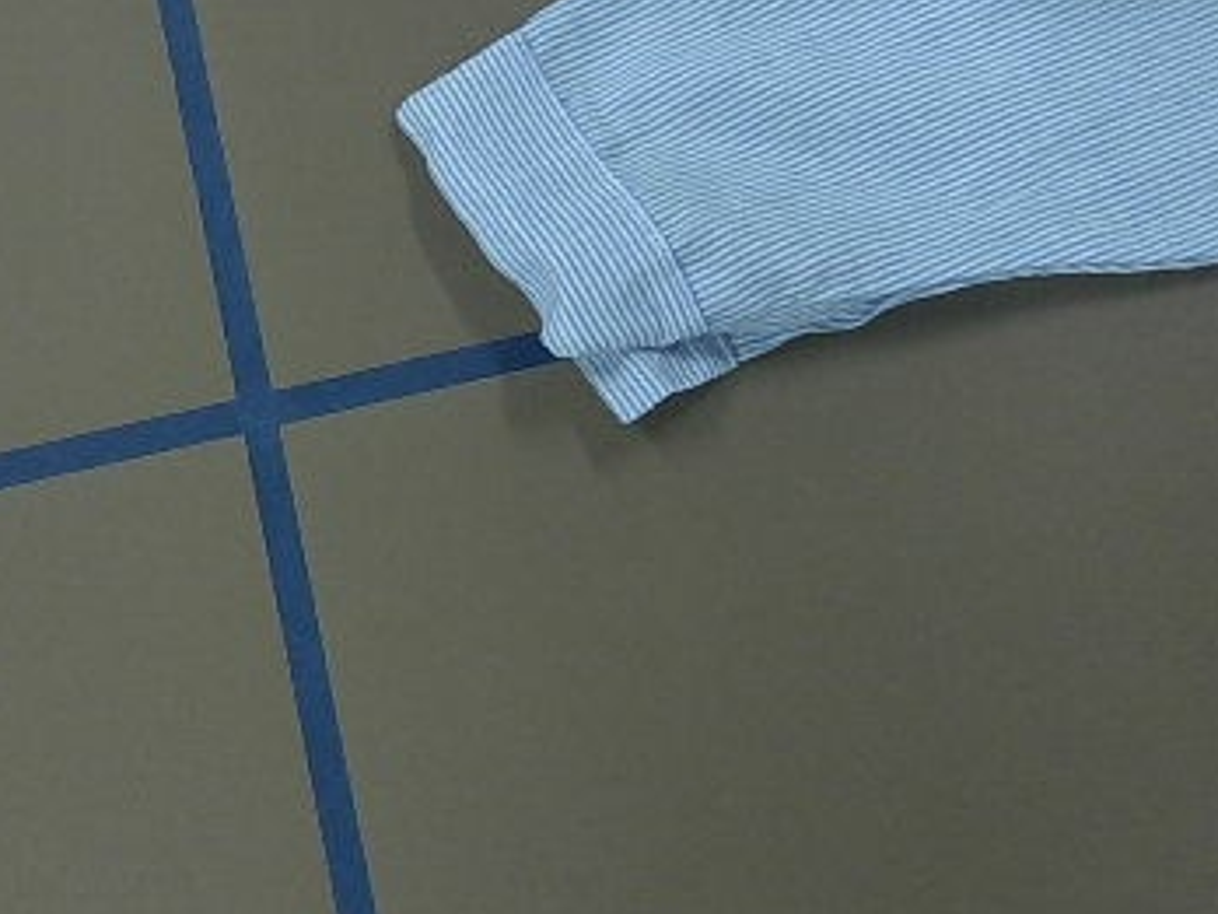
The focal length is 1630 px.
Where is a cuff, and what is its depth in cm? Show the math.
Location: (551, 215)
Edges: (455, 71), (672, 389)
Size in the image = sqrt((672 - 455)**2 + (389 - 71)**2) = 385 px
Actual size ~ 11.0 cm
Distance from the camera = focal length * actual size / size in the image = 1630 * 11.0 / 385 = 46.6 cm
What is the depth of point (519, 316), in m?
0.46
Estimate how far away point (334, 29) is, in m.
0.48
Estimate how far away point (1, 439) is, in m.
0.45
